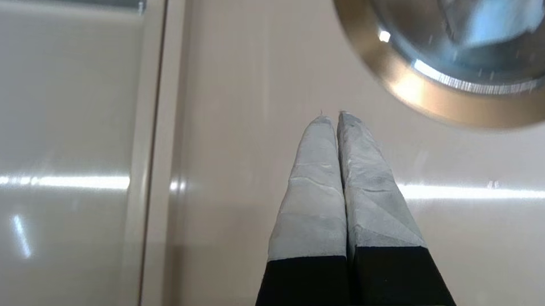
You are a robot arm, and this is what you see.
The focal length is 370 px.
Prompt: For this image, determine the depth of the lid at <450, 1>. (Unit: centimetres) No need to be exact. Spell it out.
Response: thirty-five centimetres

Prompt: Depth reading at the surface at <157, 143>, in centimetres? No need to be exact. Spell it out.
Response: thirty-three centimetres

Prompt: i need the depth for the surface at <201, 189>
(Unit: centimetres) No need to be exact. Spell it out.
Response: thirty-two centimetres

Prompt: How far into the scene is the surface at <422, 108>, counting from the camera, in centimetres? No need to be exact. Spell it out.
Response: thirty-four centimetres

